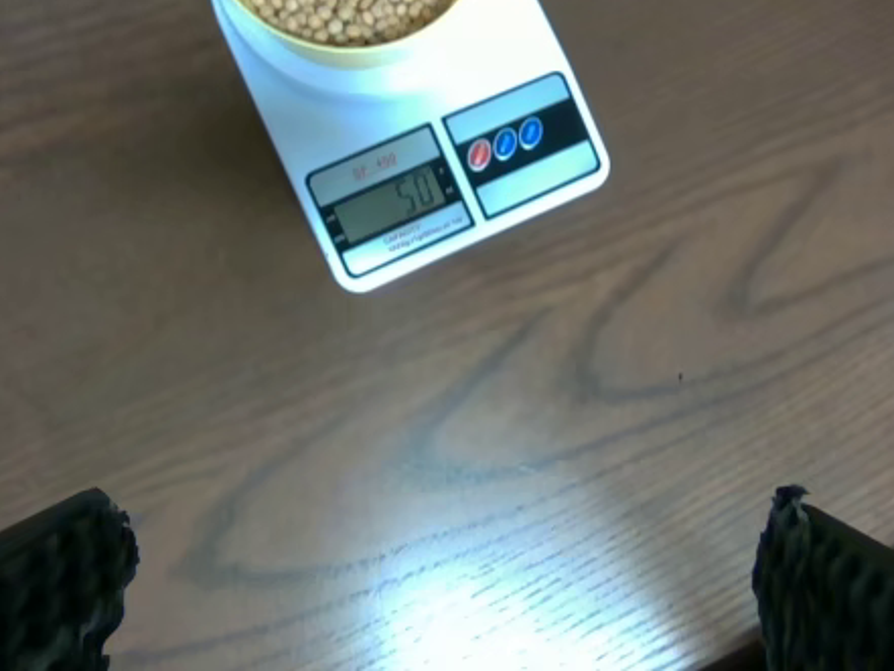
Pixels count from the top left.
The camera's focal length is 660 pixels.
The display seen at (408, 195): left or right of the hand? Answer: left
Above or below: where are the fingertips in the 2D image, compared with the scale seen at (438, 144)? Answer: below
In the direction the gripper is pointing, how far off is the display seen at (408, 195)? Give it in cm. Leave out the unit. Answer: 24.2
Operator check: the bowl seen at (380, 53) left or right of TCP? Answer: left
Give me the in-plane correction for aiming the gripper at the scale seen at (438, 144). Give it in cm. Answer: 0.6 left; 0.1 up
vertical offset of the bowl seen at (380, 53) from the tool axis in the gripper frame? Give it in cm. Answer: 4.6 up
